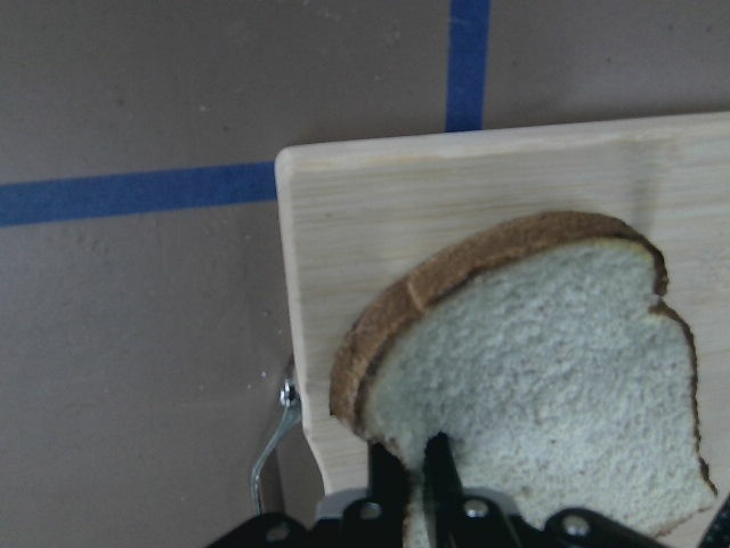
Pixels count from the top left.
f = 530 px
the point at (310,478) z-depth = 175 mm.
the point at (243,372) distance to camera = 153 mm.
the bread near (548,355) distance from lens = 135 mm.
